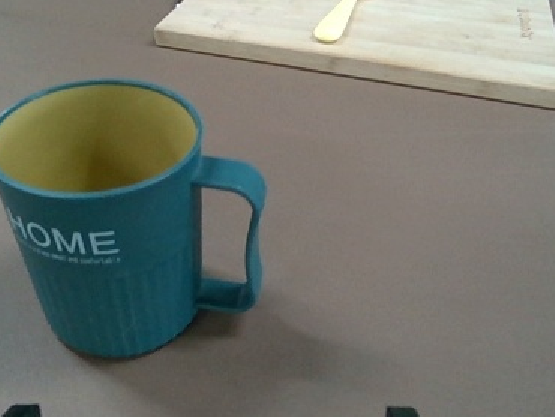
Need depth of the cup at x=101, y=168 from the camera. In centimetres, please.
27.6 cm.
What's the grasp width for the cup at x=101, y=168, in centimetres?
9.4 cm.
